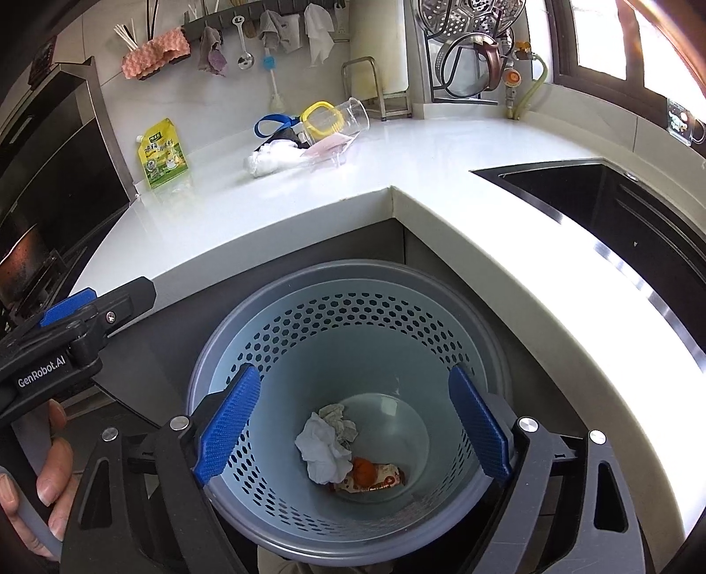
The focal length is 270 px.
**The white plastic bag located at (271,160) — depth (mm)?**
314 millimeters

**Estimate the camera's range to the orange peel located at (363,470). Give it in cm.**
32.8 centimeters

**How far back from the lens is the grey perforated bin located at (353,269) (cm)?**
27.1 centimeters

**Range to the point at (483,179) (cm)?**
23.8 centimeters

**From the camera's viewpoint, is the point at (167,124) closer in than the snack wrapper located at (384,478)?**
no

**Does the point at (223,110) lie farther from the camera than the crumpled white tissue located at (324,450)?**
yes

